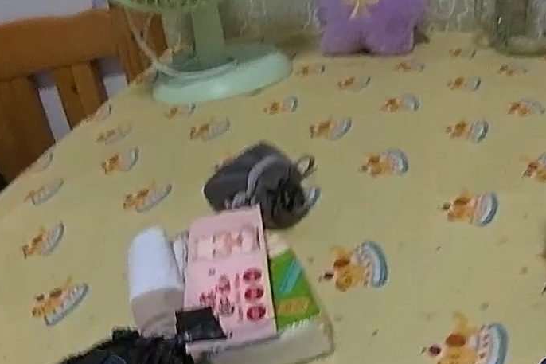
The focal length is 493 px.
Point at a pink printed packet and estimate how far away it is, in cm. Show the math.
Location: (233, 282)
Endpoints: (184, 283), (269, 272)
Span in pixels = √((269 − 184)² + (283 − 272)²) = 86 px
Real span ≈ 4.0 cm
Depth = focal length × real span ÷ span in pixels = 493 × 4.0 ÷ 86 = 22.9 cm
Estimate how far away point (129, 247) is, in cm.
27.8
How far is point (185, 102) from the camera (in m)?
0.517
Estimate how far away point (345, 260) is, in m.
0.270
